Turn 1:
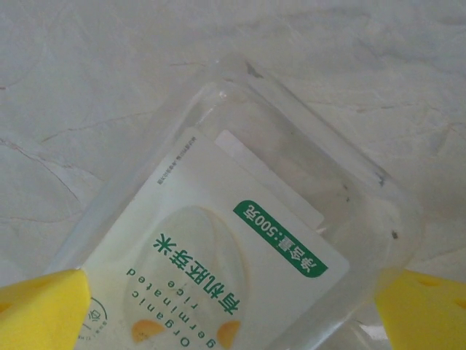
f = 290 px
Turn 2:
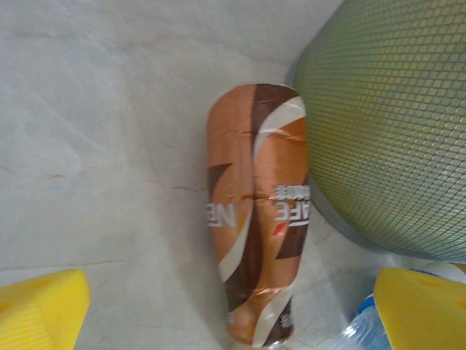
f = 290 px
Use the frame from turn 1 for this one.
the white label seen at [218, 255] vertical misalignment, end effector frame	1.0 centimeters up.
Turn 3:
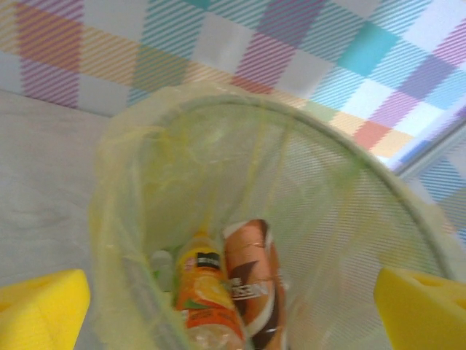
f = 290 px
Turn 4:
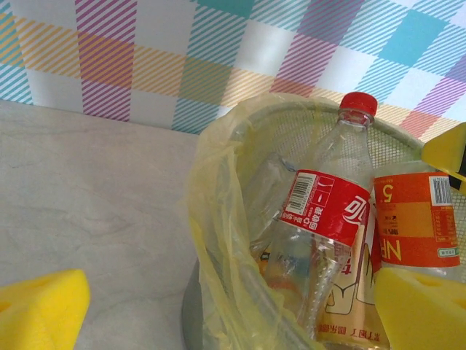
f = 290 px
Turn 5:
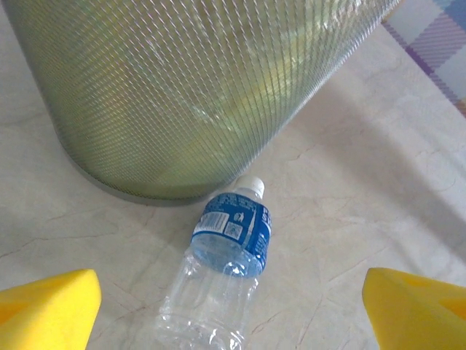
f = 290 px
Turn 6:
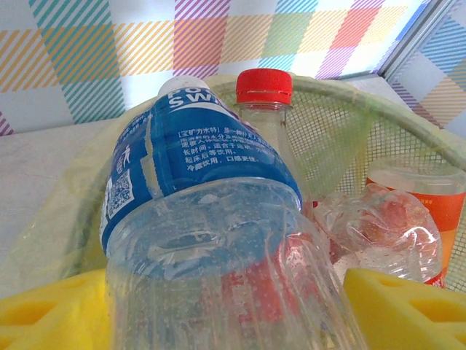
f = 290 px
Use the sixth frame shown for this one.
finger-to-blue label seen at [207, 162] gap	4.1 centimeters.
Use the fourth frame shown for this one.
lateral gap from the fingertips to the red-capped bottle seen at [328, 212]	7.5 centimeters right.
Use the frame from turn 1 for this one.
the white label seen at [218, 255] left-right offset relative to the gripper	0.4 centimeters left.
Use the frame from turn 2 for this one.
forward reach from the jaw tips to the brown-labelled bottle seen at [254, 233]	4.3 centimeters.
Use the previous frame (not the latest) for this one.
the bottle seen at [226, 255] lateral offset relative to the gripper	0.2 centimeters left.
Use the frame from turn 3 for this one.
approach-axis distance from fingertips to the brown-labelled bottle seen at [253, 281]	13.8 centimeters.
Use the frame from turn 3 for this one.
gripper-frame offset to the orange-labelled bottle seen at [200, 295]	2.7 centimeters left / 13.9 centimeters down / 11.8 centimeters forward.
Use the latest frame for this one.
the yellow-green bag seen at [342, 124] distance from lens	22.9 centimeters.
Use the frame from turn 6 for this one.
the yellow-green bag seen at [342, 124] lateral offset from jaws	9.1 centimeters right.
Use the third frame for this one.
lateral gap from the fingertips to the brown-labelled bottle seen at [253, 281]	2.4 centimeters right.
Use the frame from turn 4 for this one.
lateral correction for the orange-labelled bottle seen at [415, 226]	Right.
